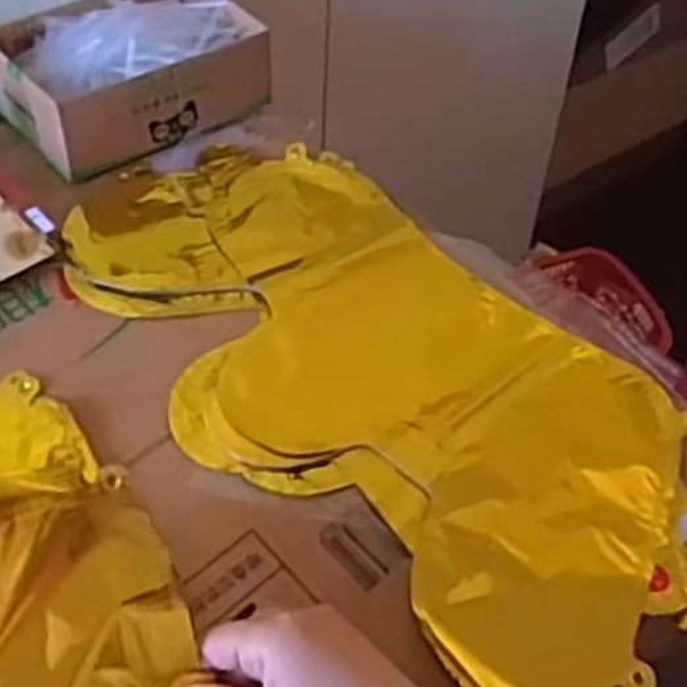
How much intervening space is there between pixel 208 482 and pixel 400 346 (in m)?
0.142

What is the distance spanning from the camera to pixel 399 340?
616 mm

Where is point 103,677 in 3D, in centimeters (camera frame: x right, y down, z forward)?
(-9.7, 13.3, 43.6)

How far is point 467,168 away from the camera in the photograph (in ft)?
5.329

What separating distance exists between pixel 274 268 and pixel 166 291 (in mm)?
72

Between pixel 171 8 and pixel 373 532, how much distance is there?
0.443 meters

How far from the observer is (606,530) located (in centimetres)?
54.3

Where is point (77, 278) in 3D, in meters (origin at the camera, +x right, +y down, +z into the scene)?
(-0.174, -0.044, 0.654)

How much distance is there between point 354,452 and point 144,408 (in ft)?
0.405

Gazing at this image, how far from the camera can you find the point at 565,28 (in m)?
1.373

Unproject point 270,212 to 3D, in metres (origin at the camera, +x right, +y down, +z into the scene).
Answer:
(-0.052, -0.094, 0.698)

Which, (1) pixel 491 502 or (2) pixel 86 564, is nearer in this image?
(2) pixel 86 564

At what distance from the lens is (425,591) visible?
523mm

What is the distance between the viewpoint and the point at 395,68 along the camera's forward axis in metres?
1.588

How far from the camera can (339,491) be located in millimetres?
556

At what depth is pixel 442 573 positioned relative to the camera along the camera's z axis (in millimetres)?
529

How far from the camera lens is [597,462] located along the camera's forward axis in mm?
568

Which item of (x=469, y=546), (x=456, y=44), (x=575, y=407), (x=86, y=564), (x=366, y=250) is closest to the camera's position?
(x=86, y=564)

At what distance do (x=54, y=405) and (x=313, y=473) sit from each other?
0.491 feet

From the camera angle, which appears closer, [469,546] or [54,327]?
[469,546]

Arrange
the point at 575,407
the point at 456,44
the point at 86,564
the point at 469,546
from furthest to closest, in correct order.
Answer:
the point at 456,44
the point at 575,407
the point at 469,546
the point at 86,564

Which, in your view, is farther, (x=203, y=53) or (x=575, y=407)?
(x=203, y=53)

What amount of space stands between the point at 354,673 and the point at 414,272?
0.286m
